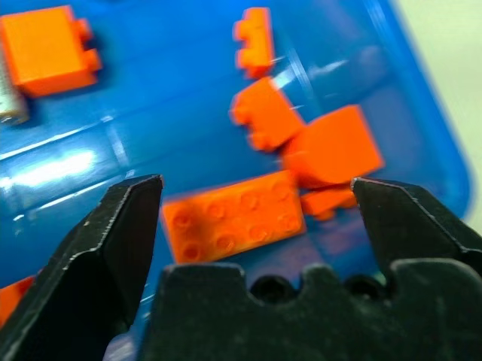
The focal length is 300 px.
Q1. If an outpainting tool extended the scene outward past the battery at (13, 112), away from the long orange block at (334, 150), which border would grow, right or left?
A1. left

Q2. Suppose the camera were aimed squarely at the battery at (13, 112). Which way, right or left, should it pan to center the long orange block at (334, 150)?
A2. right

